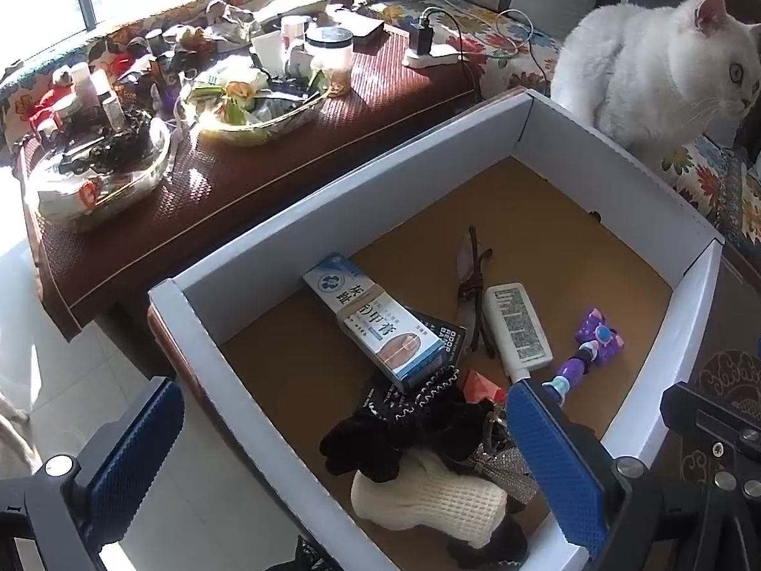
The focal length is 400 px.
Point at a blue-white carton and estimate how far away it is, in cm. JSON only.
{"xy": [374, 325], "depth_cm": 29.2}
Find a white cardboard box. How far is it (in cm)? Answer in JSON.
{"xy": [339, 189], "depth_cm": 31.3}
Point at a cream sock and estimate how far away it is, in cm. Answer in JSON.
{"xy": [429, 503], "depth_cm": 22.0}
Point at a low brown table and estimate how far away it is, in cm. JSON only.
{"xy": [235, 183], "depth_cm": 57.1}
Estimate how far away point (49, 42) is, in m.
1.87
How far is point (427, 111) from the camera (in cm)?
76.6
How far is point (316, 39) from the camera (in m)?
0.63
